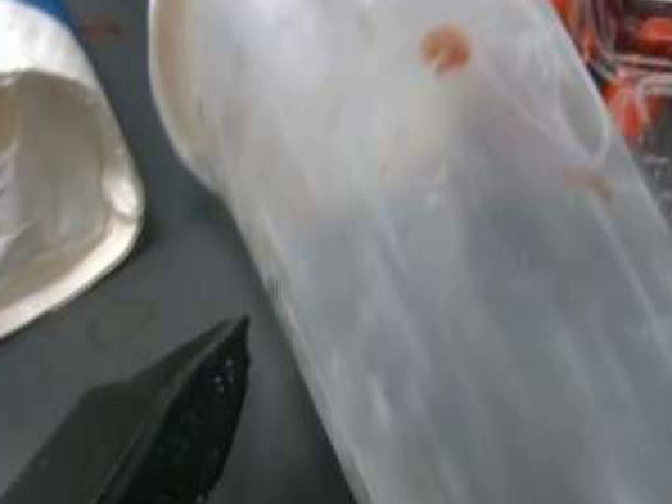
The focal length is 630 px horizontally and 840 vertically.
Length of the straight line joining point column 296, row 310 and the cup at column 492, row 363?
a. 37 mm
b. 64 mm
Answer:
a
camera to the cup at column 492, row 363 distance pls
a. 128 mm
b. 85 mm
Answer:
b
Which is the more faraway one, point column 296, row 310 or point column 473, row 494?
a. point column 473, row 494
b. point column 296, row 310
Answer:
b
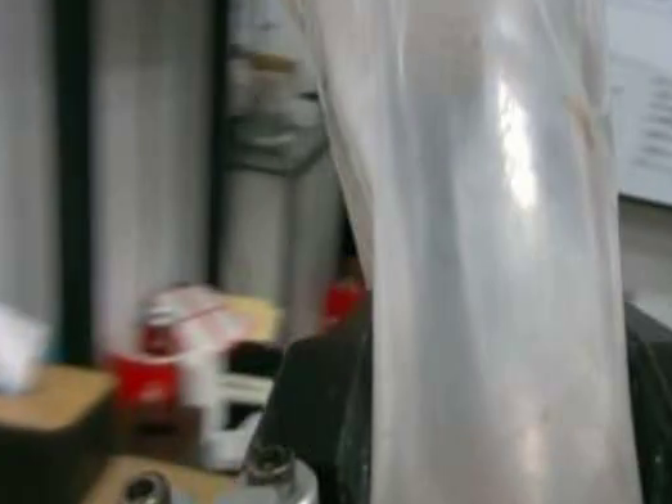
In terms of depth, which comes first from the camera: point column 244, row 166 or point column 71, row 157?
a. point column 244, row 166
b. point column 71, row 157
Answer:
b
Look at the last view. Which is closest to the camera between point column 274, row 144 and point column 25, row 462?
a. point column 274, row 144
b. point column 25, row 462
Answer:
b
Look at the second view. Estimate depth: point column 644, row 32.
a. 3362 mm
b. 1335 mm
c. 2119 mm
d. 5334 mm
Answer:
c
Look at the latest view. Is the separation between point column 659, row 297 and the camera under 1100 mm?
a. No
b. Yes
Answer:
a
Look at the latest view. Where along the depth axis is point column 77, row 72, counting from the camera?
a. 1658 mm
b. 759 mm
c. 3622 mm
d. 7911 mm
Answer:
b
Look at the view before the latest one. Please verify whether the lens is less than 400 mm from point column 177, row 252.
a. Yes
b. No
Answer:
a
